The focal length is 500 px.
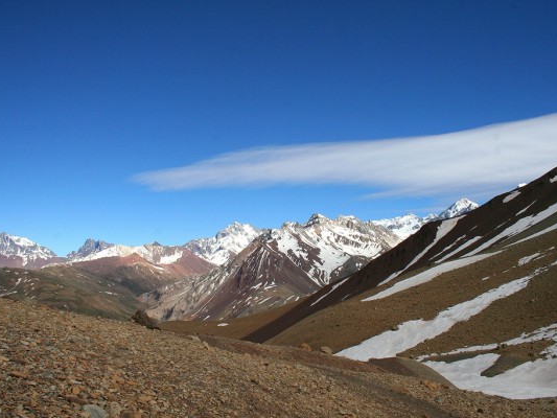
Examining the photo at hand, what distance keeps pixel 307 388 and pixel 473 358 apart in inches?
1180

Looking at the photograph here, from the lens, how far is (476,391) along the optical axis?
31.2 metres

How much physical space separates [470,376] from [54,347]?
33883mm

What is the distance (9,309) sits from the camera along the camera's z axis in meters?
18.6

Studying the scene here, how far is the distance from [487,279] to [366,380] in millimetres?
47589

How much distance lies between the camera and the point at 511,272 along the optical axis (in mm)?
64733

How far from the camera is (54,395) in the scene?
35.0ft

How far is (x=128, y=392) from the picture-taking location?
40.8ft

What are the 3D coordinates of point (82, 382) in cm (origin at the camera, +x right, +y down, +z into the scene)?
(-471, 417, 1188)

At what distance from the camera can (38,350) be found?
1335 cm

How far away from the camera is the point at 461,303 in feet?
205

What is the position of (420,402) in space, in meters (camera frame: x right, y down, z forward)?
(6.38, 8.71, 22.54)

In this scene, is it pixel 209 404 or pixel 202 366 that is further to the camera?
pixel 202 366

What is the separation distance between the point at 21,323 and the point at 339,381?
13005mm

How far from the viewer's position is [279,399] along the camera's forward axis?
16.3m

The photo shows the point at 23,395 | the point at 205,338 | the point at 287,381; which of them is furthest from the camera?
the point at 205,338

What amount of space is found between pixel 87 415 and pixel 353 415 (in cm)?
973

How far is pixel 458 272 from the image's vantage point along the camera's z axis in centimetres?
7651

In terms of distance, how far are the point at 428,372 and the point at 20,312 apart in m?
29.2

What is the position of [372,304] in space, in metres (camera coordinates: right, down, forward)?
(14.78, 15.04, 78.74)

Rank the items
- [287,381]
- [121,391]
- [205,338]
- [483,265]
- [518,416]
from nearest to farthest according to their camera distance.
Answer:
[121,391] → [287,381] → [518,416] → [205,338] → [483,265]

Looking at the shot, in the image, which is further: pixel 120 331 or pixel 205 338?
pixel 205 338
